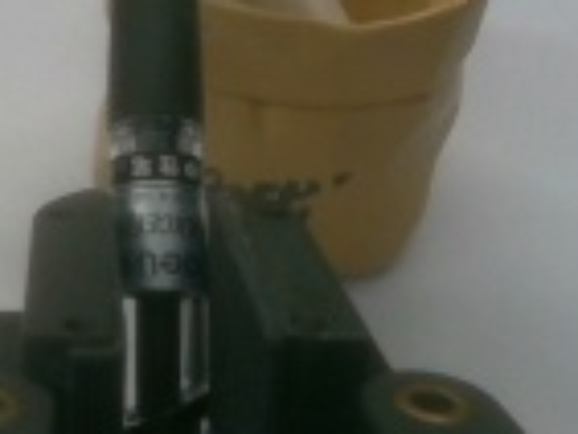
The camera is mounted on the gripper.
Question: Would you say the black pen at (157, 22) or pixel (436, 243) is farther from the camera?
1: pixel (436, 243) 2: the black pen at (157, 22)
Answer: 1

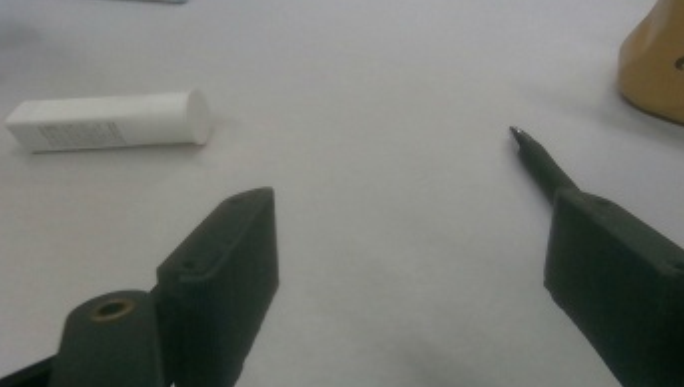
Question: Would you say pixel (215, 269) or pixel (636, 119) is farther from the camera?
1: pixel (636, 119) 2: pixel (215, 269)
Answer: 1

